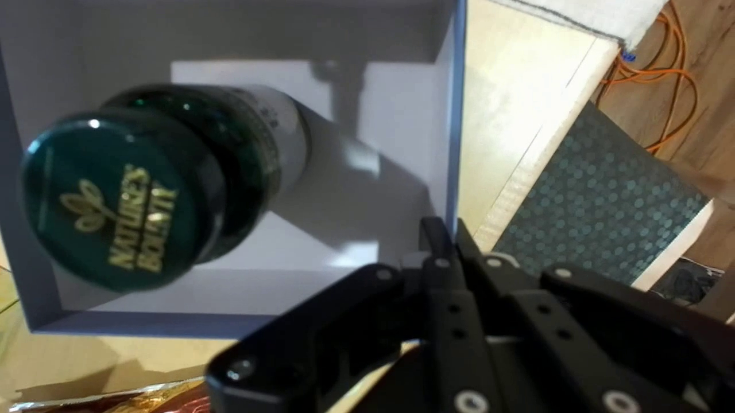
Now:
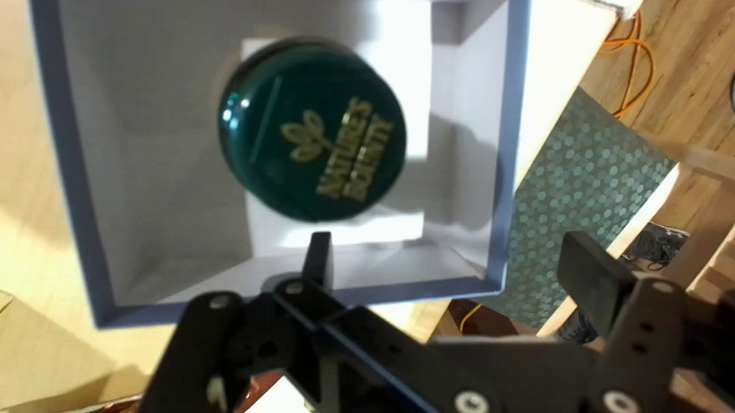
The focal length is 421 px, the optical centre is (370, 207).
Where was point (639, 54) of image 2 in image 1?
[683, 85]
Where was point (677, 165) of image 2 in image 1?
[712, 201]
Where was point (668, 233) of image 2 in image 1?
[709, 273]
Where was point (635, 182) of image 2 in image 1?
[663, 216]
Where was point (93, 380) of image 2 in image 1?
[99, 371]
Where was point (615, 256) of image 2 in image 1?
[643, 290]
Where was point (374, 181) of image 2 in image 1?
moved
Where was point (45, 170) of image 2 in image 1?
hidden
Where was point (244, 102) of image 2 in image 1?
moved
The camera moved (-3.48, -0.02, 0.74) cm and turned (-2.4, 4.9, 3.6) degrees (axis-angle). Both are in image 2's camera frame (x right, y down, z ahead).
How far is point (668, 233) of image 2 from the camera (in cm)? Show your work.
In image 1: (709, 273)
Lens distortion: small
With the camera's turn undone = (709, 273) rotated by (2.4, -4.9, -3.6) degrees = (655, 233)
Disparity in x = 655 - 668 = -13 px
Pixels from centre = 655 - 370 = 285 px
Depth = (focal length * move right - pixels from centre * move ahead) / disparity = (421 * (-3.48) - 285 * 0.74) / (-13) = (-1465.08 - 210.9) / (-13) = -1675.98 / (-13) = 128.9 cm
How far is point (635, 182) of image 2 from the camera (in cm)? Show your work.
In image 1: (663, 216)
Lens distortion: small
With the camera's turn undone = (663, 216) rotated by (2.4, -4.9, -3.6) degrees = (612, 182)
Disparity in x = 612 - 635 = -23 px
Pixels from centre = 612 - 370 = 242 px
Depth = (focal length * move right - pixels from centre * move ahead) / disparity = (421 * (-3.48) - 242 * 0.74) / (-23) = (-1465.08 - 179.08) / (-23) = -1644.16 / (-23) = 71.5 cm
